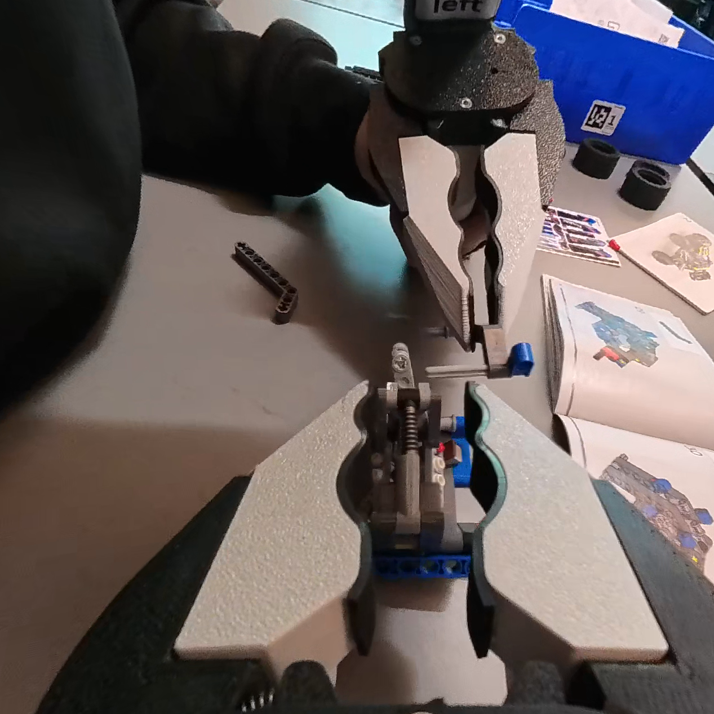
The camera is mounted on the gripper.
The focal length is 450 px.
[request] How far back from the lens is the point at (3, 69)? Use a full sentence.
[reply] The camera sees the point at (3, 69) at a depth of 20.0 centimeters.
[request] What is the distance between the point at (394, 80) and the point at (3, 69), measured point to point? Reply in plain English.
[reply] Straight-line distance, the point at (394, 80) to the point at (3, 69): 14.8 centimeters.
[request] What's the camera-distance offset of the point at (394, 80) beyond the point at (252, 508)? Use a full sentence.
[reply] Behind the point at (252, 508), at a greater camera distance, sits the point at (394, 80), by 14.6 centimeters.
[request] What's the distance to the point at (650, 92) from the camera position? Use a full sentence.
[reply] The estimated depth of the point at (650, 92) from the camera is 49.7 centimeters.
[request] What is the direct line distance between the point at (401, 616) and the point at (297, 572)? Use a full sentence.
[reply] The point at (297, 572) lies at a distance from the point at (401, 616) of about 11.0 centimeters.
